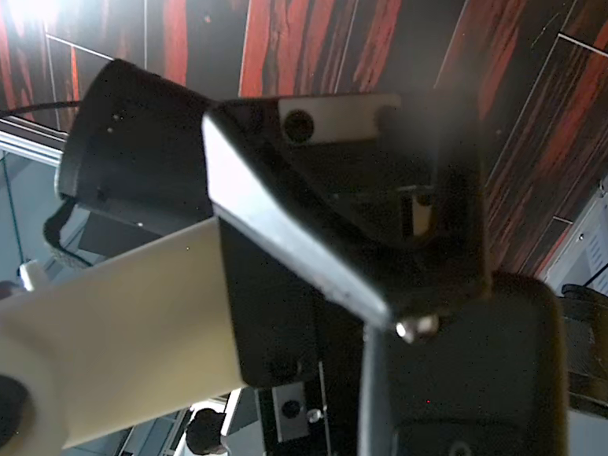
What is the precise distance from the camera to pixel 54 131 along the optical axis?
81.2 cm

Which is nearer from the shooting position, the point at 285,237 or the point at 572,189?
the point at 285,237

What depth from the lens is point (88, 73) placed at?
75.7cm

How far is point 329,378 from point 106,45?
0.660 meters

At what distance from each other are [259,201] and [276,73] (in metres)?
0.590

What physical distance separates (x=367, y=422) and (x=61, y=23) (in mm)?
745

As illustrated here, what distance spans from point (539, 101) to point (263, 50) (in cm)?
33.8

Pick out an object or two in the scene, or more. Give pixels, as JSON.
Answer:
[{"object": "car key", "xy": [468, 439]}]

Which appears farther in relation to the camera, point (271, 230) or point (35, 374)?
point (35, 374)

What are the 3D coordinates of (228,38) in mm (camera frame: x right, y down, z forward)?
(-80, -209, 665)

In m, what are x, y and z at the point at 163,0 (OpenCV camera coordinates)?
(-0.149, -0.243, 0.661)

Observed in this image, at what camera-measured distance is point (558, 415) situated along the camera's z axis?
0.074 m

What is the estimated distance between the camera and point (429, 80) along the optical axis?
0.620m

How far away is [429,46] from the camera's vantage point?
0.594m

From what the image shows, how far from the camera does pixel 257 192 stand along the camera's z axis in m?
0.112

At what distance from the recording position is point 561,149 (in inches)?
24.47

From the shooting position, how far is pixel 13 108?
32.69 inches
